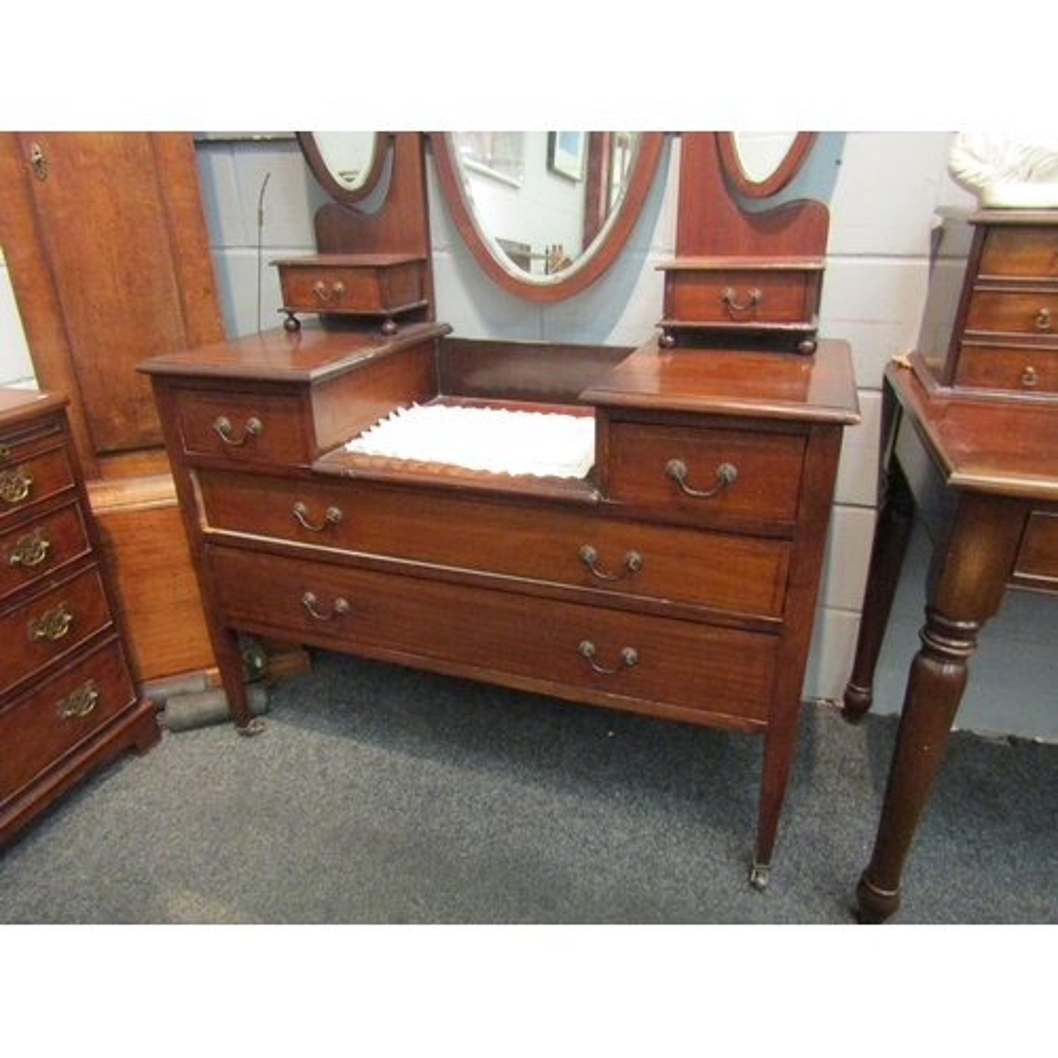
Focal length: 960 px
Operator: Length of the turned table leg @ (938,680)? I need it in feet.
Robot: 2.0 feet
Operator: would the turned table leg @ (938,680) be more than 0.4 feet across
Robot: no
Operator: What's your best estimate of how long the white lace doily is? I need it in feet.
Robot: 1.4 feet
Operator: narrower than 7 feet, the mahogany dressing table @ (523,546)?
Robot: yes
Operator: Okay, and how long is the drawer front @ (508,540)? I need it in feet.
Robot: 3.0 feet
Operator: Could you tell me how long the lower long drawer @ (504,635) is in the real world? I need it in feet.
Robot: 3.0 feet
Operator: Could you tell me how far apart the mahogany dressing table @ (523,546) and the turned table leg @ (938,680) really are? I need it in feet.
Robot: 2.0 feet
